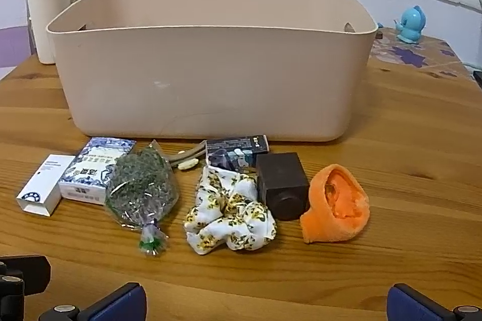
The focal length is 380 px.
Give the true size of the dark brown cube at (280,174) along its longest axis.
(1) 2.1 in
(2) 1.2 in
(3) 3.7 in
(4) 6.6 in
1
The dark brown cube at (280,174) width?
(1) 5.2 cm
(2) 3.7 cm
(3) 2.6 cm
2
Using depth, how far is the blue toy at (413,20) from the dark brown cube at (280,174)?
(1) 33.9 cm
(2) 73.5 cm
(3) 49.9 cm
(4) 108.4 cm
3
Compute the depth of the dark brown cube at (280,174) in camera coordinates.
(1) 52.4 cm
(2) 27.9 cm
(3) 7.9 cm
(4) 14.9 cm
2
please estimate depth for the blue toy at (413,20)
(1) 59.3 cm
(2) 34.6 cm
1
